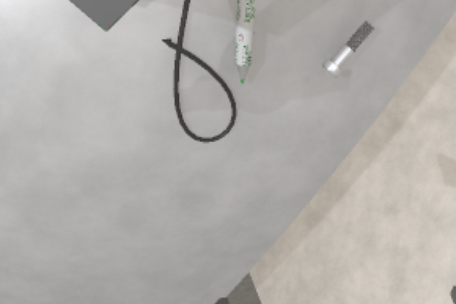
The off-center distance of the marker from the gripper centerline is 45mm to the left.
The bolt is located 230mm from the end effector's fingertips.
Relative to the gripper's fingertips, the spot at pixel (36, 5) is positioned 185mm to the left, 116mm up and 121mm forward.
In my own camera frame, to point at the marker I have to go up.
